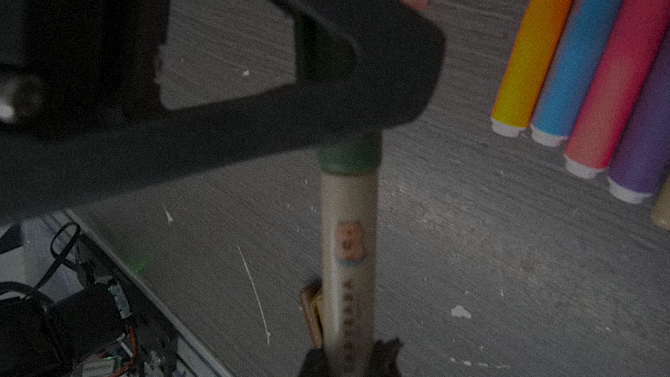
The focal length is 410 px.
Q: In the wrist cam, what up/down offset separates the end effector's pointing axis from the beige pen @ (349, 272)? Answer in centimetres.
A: 3.2cm up
